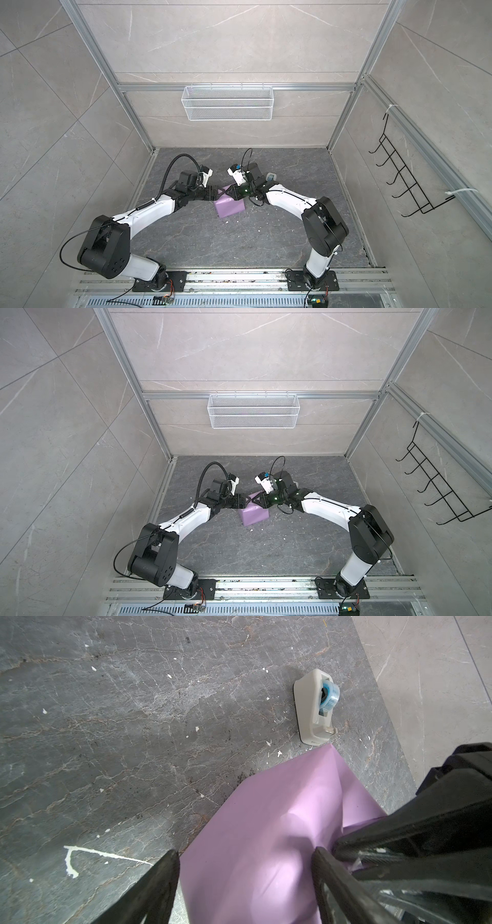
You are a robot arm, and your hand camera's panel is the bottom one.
Query: how far is the grey-white tape dispenser seen at (311, 707) away from the gripper tips
(a) 52 centimeters
(b) 27 centimeters
(c) 101 centimeters
(d) 14 centimeters
Result: (b) 27 centimeters
